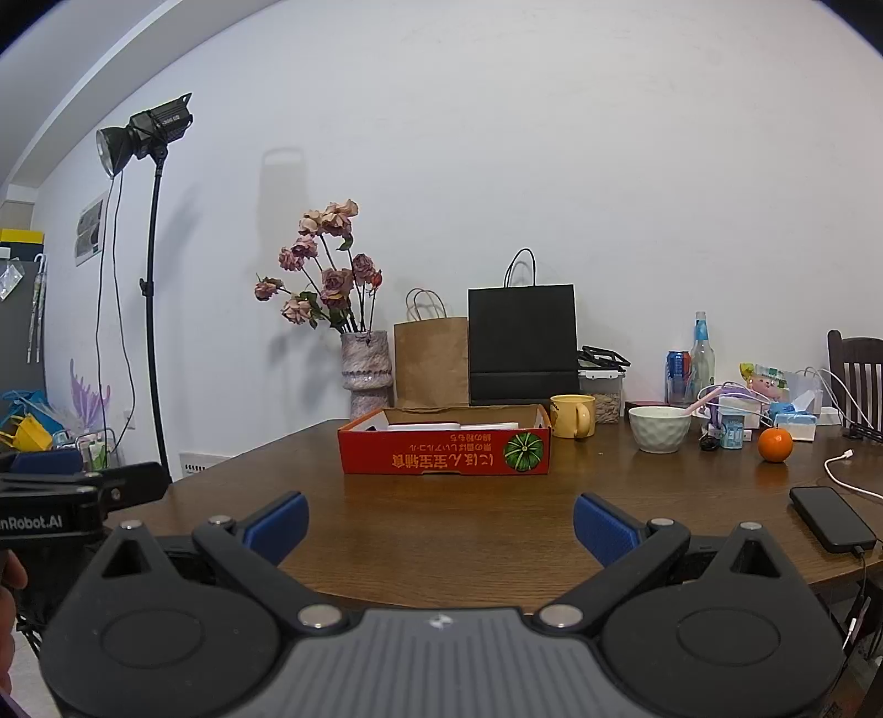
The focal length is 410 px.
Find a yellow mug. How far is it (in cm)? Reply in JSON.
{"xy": [572, 410], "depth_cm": 79.3}
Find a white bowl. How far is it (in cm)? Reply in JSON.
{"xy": [660, 429], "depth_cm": 62.5}
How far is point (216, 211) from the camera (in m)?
1.231
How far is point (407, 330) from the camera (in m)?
1.076
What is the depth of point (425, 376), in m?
1.052
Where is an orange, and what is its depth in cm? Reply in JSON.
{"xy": [774, 444], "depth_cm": 50.2}
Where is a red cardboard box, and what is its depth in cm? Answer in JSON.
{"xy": [369, 447], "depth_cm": 62.9}
